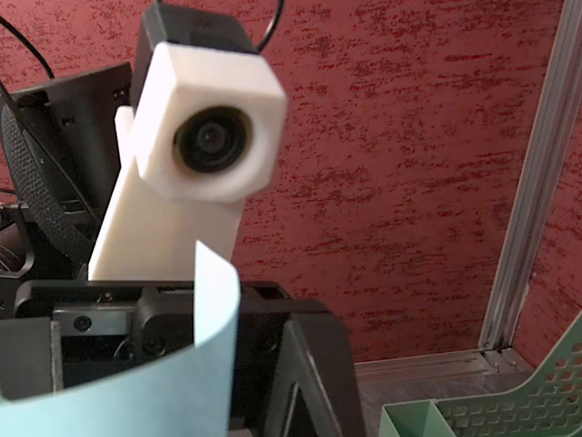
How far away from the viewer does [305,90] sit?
66.6 cm

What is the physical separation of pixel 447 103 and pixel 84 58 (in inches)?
19.91

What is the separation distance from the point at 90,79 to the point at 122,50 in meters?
0.445

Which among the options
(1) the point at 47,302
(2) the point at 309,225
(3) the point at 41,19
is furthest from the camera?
(2) the point at 309,225

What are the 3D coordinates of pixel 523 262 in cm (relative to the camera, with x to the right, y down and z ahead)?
(35.7, 7.3, 84.0)

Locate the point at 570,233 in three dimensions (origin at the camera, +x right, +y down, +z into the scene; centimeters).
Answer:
(38.7, 2.8, 77.4)

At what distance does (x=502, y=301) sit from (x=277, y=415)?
2.612ft

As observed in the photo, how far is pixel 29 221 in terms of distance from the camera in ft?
0.745

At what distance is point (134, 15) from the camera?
571 millimetres

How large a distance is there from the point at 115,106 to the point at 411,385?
2.339 feet

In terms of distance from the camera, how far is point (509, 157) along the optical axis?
790 mm

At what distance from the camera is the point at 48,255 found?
0.745 ft

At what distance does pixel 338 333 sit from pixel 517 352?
0.844 metres

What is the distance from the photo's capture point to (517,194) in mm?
815

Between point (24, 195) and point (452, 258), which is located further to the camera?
point (452, 258)

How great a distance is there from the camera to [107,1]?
557 millimetres

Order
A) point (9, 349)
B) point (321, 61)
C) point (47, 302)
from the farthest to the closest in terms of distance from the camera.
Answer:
1. point (321, 61)
2. point (47, 302)
3. point (9, 349)

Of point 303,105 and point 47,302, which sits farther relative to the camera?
point 303,105

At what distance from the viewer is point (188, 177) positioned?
0.126 m

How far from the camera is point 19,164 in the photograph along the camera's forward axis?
0.670 ft

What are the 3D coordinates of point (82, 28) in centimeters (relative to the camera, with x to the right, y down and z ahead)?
(-26.8, -22.7, 55.8)

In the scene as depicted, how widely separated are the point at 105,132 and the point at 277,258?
56.9cm

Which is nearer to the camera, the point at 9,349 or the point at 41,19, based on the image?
the point at 9,349
